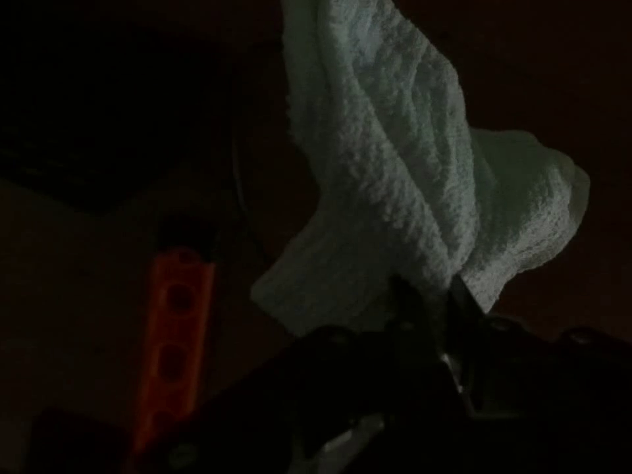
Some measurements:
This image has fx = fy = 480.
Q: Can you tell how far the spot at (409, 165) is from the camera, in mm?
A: approx. 164 mm
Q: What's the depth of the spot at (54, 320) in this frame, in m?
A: approx. 0.385 m
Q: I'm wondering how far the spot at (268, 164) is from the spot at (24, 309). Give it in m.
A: approx. 0.225 m
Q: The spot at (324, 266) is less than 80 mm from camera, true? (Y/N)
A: N
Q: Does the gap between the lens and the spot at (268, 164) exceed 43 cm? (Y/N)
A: N
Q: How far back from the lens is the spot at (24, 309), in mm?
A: approx. 383 mm
